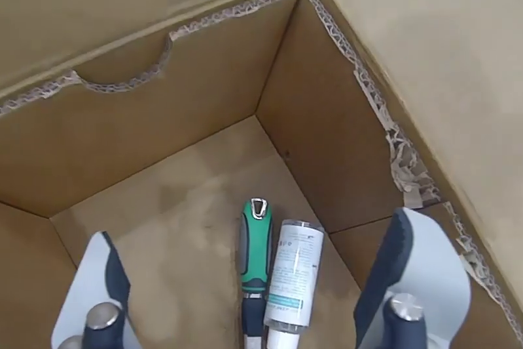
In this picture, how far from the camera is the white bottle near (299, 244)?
10.9 inches
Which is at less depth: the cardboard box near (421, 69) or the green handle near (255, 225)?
The cardboard box
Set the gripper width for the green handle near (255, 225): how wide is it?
1.1 inches
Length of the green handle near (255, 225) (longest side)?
3.3 inches
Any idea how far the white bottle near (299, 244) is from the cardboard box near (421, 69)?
6.4 inches
